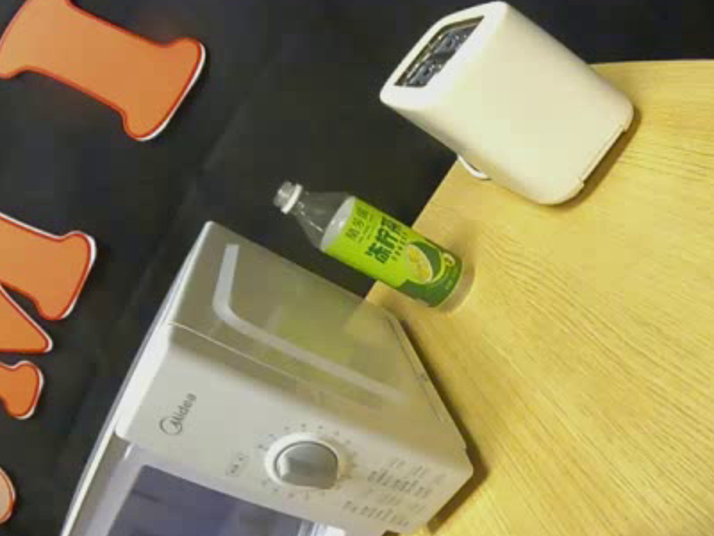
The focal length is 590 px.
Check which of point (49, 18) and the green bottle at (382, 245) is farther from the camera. Point (49, 18)
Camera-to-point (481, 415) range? Approx. 17.1 inches
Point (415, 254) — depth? Approx. 20.8 inches
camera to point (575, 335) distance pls Approx. 15.6 inches
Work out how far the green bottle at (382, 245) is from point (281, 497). Approx. 10.6 inches
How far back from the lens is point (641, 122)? Approx. 17.6 inches
